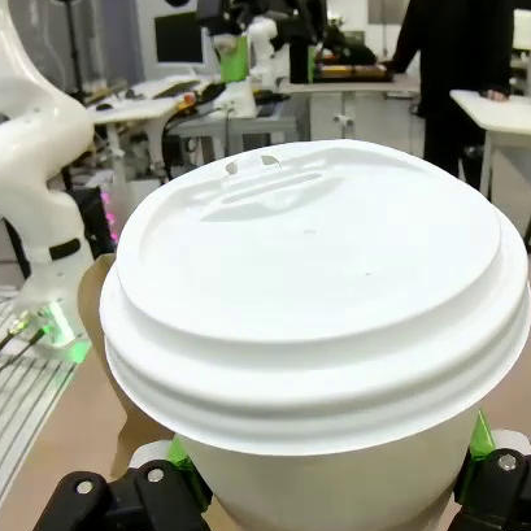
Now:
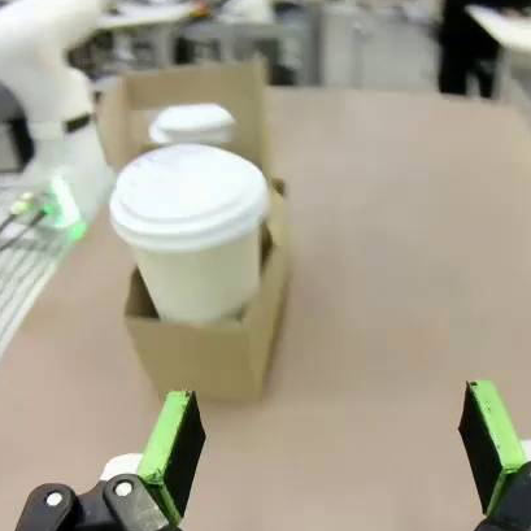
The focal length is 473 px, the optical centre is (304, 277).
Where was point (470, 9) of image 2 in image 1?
[453, 97]
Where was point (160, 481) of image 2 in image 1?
on the gripper
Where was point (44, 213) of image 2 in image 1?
[43, 332]
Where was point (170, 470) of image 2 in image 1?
on the gripper
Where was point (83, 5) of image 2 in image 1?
[71, 129]
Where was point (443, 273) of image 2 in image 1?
hidden
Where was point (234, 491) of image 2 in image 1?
out of view
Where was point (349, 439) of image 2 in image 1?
out of view
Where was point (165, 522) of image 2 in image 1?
on the gripper
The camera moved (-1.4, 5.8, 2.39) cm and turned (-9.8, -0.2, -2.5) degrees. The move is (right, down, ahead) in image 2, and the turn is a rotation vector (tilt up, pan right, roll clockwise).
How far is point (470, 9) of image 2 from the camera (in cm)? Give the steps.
Same point in image 1: (453, 97)
Lens distortion: too large to triangulate
Estimated depth ≈ 167.8 cm
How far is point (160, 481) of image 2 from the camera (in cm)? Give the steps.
Same point in image 1: it moves with the camera, so can't triangulate
Estimated depth ≈ 9.8 cm
